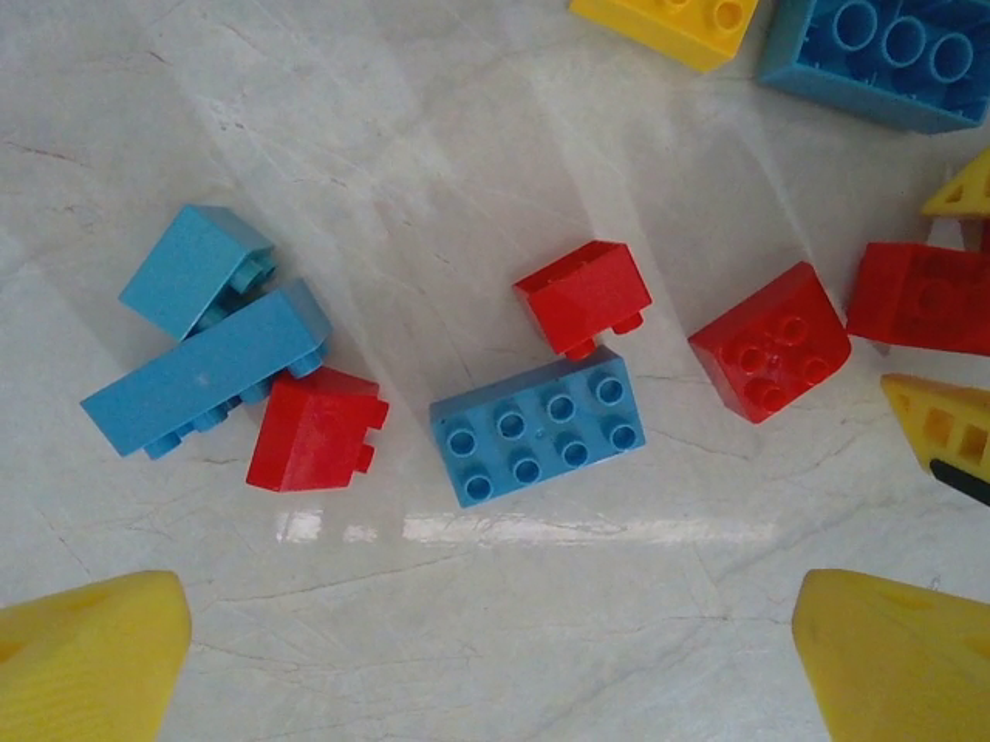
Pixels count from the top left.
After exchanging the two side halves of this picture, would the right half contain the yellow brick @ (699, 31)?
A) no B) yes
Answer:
A
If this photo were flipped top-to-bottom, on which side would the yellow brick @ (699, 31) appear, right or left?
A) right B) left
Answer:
A
